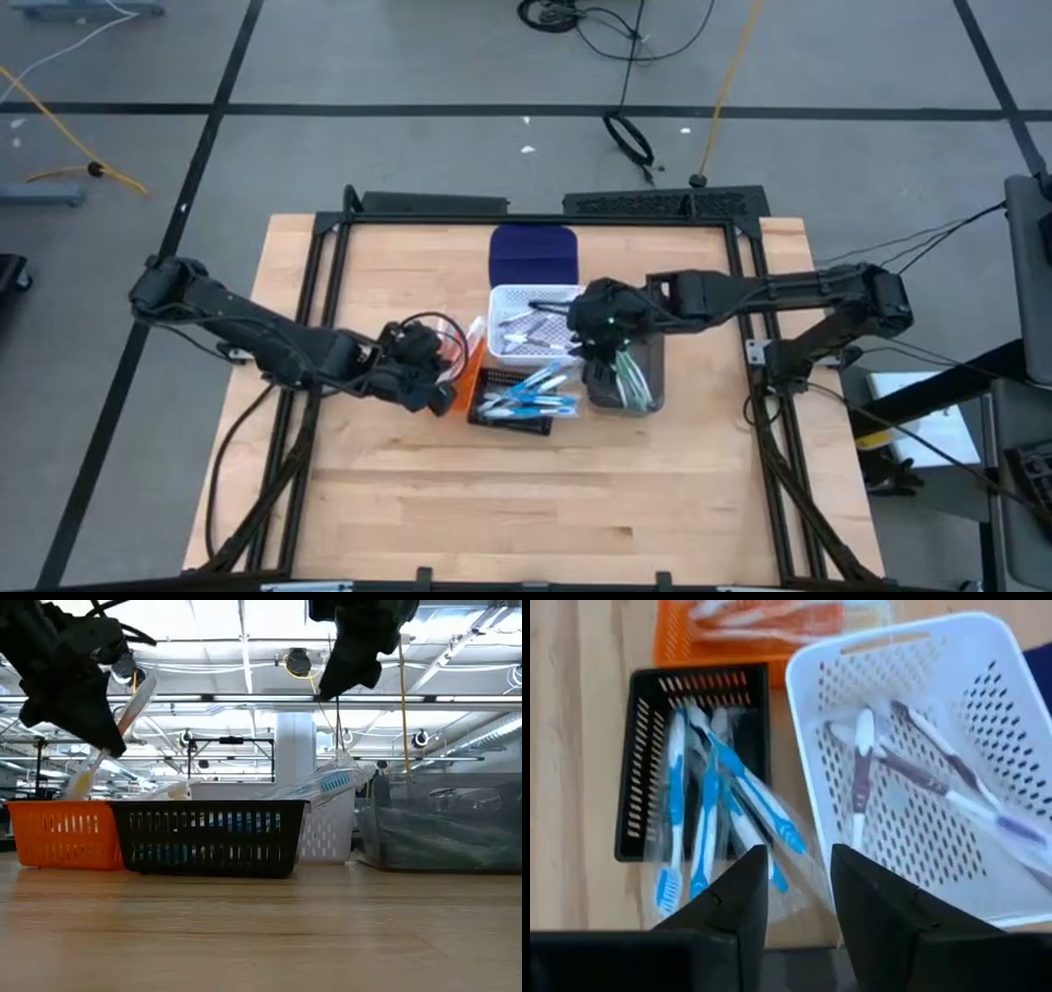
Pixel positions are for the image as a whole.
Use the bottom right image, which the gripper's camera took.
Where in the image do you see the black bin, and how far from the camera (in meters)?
(636, 779), 0.263 meters

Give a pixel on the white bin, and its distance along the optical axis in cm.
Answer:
[1025,730], 23.5 cm

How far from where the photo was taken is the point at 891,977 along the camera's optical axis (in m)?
0.068

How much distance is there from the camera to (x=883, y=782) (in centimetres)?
29.8

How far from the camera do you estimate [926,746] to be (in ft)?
0.919

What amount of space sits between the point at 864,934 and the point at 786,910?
132 mm

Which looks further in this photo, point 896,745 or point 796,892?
point 896,745

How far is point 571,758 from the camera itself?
1.037ft

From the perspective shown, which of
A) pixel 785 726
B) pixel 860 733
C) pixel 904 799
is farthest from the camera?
pixel 785 726

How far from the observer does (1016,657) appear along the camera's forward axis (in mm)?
232

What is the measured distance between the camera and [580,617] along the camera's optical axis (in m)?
0.358

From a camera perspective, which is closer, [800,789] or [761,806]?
[761,806]

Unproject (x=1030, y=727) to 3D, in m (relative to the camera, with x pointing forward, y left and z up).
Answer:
(0.231, -0.149, 0.043)

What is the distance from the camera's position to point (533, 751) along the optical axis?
319 millimetres

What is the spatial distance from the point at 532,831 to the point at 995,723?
388 mm

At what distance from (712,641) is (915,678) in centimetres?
18.2

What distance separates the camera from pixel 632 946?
1.30 inches

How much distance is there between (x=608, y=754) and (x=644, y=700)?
72 mm

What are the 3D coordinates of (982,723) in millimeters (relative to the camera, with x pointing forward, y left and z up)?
(273, -141, 54)
